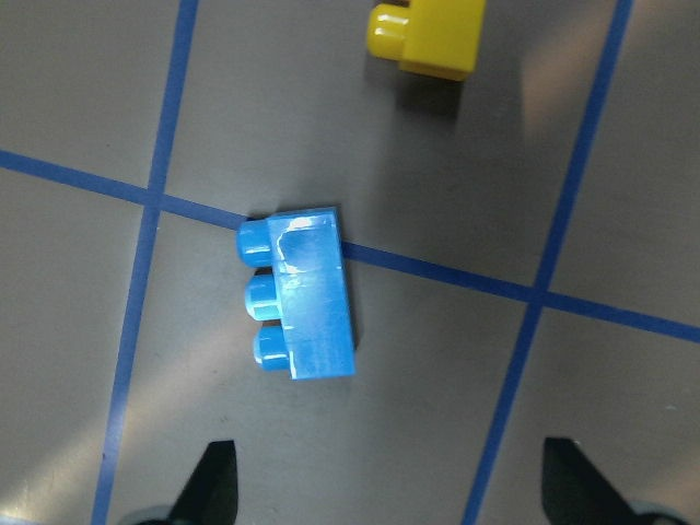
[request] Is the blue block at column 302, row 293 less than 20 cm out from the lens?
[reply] No.
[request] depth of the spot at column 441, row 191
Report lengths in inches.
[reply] It's 11.8 in away.
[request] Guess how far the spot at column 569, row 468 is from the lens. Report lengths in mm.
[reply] About 127 mm from the camera.
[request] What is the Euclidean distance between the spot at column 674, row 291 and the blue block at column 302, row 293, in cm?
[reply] Around 23.0 cm.
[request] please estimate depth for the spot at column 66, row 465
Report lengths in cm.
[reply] That's 32.9 cm.
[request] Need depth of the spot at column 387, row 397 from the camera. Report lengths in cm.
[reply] Depth: 32.4 cm.
